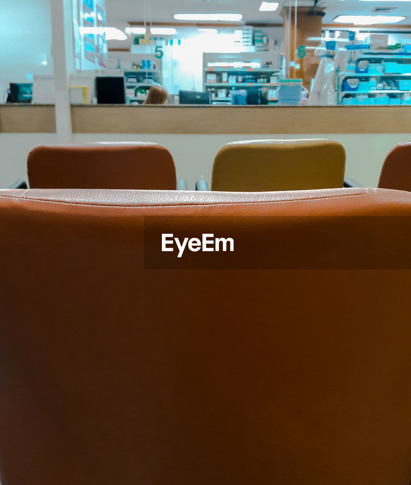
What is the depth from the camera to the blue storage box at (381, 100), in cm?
763.3
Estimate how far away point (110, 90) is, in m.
3.48
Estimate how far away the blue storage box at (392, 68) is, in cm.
762.1
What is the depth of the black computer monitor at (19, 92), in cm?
392.4
